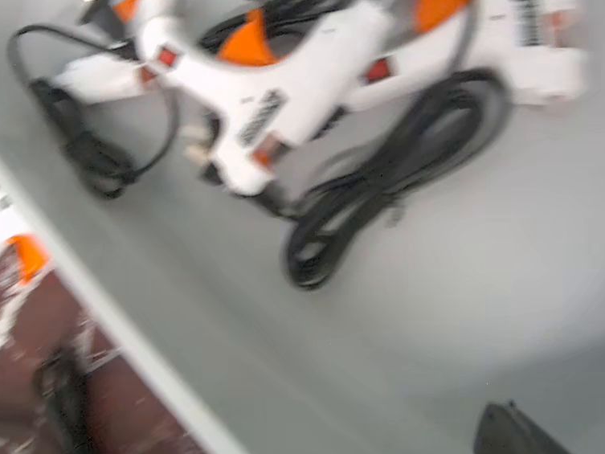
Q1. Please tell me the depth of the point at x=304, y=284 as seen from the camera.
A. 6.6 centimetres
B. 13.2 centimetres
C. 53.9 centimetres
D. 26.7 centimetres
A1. D

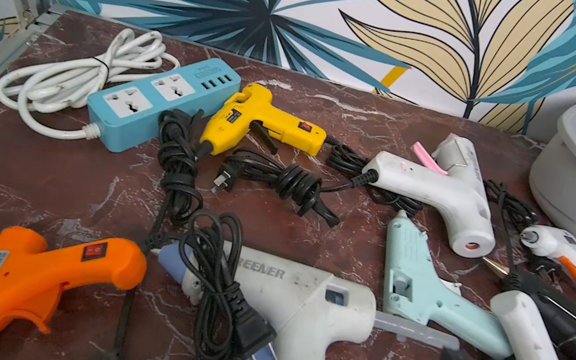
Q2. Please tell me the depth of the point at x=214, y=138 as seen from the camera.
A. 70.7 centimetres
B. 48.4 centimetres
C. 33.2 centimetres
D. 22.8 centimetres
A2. C

